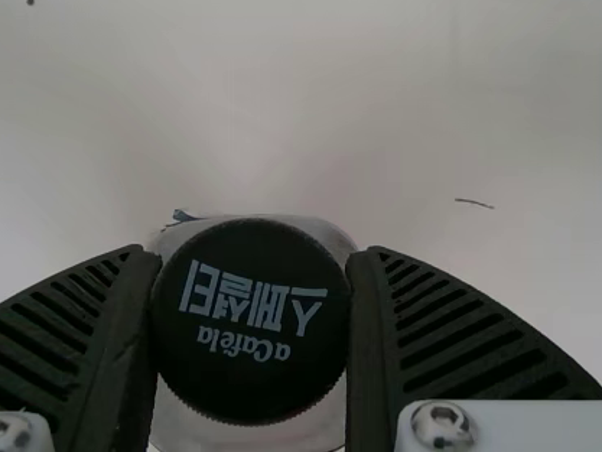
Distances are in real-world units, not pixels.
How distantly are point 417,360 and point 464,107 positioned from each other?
254mm

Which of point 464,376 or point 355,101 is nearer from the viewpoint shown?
point 464,376

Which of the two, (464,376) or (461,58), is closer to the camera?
(464,376)

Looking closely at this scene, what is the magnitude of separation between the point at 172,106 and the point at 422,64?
0.460 ft

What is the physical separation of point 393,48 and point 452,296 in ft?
0.778

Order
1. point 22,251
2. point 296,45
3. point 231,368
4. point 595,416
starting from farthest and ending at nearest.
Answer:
point 296,45
point 22,251
point 231,368
point 595,416

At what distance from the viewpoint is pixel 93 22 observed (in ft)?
0.930

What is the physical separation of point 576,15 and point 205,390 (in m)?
0.335

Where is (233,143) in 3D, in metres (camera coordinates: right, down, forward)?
(-0.035, -0.043, 0.292)

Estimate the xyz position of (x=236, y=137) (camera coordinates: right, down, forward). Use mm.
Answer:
(-34, -46, 292)

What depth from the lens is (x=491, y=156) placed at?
318mm

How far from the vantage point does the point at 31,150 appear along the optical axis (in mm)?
273

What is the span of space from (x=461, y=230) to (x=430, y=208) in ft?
0.069

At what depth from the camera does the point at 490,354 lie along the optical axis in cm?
8.9

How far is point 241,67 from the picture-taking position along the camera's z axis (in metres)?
0.296

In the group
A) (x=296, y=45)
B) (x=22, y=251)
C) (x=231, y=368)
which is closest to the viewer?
(x=231, y=368)

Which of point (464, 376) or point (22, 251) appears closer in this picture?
point (464, 376)

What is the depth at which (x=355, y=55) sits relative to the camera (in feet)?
1.011

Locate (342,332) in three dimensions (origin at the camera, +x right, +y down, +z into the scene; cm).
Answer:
(0.8, 2.1, 11.0)

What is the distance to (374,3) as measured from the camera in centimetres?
31.3

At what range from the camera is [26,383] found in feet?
0.267

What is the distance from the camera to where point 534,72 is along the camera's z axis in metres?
0.328

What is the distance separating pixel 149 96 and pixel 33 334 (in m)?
0.214
